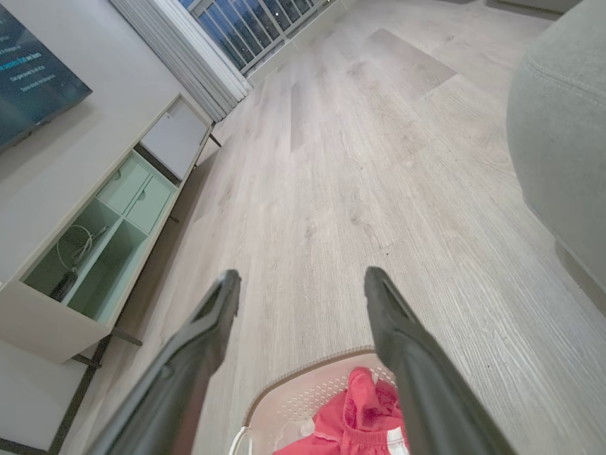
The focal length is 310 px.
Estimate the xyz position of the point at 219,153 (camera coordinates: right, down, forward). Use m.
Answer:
(-0.721, -0.638, 2.712)

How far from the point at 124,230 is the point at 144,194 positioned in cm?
24.7

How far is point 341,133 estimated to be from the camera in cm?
144.0

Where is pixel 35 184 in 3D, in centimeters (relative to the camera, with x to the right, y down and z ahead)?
(-139.1, -22.5, 159.4)

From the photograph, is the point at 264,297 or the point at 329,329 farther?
the point at 264,297

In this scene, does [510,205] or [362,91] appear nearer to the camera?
[510,205]

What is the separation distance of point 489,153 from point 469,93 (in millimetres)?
333

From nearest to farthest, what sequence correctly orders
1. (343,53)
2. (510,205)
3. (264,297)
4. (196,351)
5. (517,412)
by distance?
1. (196,351)
2. (517,412)
3. (510,205)
4. (264,297)
5. (343,53)

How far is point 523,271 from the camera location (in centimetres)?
57.0

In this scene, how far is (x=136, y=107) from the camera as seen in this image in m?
2.627

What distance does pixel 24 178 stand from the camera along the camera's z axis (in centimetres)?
156.2

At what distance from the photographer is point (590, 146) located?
27.0 cm

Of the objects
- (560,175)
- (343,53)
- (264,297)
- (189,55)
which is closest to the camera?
(560,175)

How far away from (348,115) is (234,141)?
1403 millimetres

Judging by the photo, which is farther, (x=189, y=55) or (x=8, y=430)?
(x=189, y=55)

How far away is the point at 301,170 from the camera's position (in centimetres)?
144.7

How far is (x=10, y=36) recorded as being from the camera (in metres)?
1.758

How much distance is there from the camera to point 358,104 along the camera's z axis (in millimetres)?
1537

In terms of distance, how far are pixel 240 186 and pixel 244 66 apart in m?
2.666

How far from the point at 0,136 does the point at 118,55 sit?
174.1cm

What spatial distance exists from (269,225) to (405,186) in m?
0.583

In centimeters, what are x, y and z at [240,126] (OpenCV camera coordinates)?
(-57.5, -93.6, 291.2)

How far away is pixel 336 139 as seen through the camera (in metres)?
1.430
